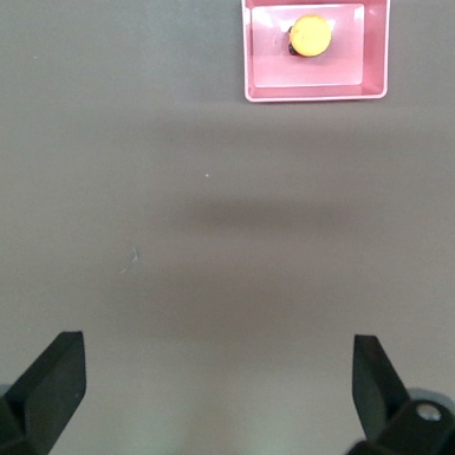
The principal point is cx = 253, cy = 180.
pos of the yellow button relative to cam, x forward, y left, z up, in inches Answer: [17.2, -2.1, 5.4]
